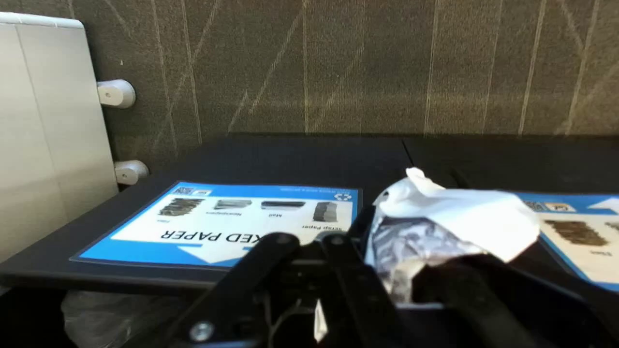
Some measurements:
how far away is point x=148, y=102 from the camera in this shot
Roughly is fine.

0.98 metres.

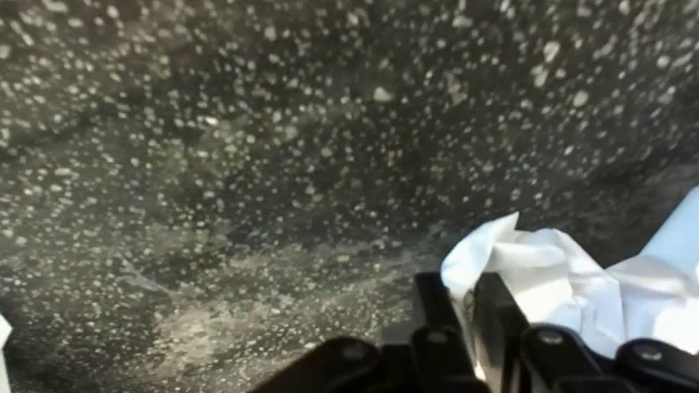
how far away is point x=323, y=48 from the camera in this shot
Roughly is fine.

0.14 metres.

